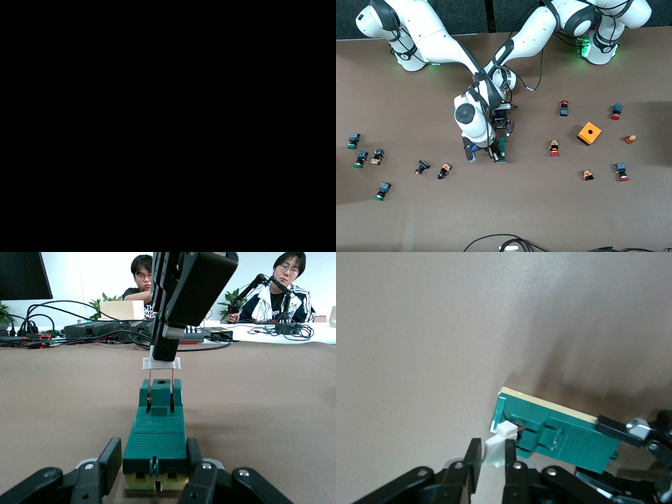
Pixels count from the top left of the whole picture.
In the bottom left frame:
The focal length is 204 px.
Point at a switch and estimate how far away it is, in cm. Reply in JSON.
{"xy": [157, 435], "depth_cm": 15.3}
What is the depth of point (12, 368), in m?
0.427
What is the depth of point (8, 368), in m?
0.428
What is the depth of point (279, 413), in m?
0.236
